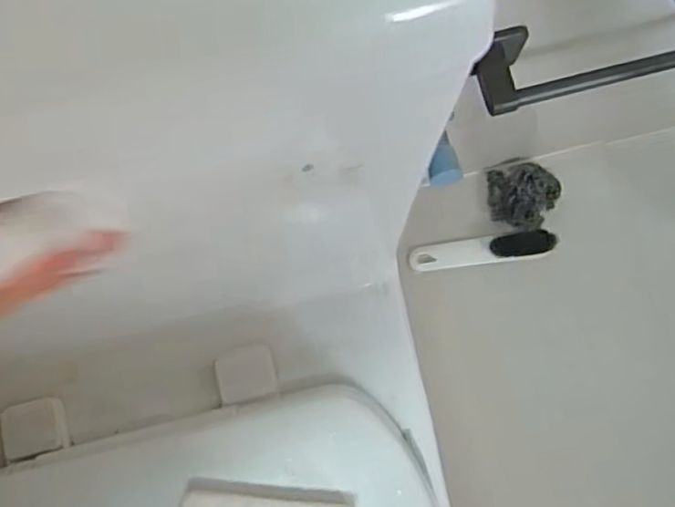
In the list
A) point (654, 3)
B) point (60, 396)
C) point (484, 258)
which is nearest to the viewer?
point (60, 396)

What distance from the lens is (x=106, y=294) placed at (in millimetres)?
461

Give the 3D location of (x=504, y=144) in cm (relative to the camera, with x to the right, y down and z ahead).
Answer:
(21.4, -13.9, 88.1)

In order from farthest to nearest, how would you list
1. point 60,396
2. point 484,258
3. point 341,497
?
point 484,258, point 60,396, point 341,497

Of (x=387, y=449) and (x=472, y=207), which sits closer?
(x=387, y=449)

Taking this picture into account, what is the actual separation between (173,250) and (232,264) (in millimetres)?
40

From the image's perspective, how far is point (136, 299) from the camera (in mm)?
465

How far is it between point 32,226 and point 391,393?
322 millimetres

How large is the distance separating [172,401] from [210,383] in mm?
28

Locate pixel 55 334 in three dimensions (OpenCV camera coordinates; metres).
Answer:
(-0.188, 0.054, 0.461)

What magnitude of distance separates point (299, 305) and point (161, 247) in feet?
0.330

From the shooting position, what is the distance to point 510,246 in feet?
2.861

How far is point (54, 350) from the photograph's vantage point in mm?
462

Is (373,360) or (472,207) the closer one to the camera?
(373,360)

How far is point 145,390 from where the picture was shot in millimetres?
470

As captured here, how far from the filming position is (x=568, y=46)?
1.952ft

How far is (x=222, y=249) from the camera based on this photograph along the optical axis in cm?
46.6

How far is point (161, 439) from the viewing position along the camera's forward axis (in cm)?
42.2

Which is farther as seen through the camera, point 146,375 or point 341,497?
point 146,375

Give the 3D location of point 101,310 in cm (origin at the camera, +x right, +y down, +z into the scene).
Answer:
(-15.9, 3.8, 46.4)

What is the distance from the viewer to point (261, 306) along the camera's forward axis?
47.5 centimetres

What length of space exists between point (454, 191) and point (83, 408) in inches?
22.80

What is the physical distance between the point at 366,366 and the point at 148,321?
0.153 meters
